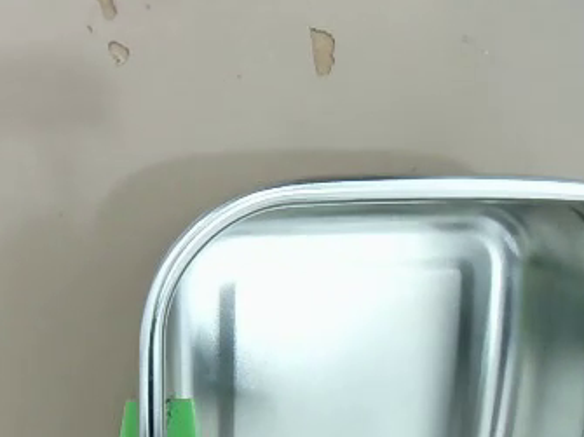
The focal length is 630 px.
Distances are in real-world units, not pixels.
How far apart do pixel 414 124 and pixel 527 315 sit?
0.07 m

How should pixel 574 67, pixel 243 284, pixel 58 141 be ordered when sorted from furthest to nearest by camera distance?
1. pixel 574 67
2. pixel 243 284
3. pixel 58 141

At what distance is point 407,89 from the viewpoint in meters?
0.17

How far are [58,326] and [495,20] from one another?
0.15 metres

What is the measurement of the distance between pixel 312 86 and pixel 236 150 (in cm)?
2.7

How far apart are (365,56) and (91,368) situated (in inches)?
4.43

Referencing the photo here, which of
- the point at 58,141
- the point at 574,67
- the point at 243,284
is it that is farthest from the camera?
the point at 574,67

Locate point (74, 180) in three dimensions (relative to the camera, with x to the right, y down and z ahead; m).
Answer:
(-0.054, -0.010, 0.152)

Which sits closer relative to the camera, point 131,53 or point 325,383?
point 131,53

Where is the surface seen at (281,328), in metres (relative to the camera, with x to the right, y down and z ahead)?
(-0.003, 0.030, 0.174)

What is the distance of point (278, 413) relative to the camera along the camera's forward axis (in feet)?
0.58

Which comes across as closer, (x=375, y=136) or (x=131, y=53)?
(x=131, y=53)

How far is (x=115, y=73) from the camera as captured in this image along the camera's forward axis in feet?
0.50

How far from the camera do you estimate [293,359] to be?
176 mm

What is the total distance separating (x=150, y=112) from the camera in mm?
156

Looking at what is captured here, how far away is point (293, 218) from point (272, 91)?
0.112 ft

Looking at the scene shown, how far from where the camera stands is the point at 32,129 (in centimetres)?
14.7

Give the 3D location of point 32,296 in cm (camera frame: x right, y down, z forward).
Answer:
(-6.6, 2.0, 15.2)

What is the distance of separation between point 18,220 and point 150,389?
5.9cm

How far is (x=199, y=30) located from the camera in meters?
0.16

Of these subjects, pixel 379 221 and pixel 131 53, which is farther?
pixel 379 221

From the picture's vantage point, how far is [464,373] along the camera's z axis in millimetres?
191

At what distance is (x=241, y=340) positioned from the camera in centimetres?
17.1
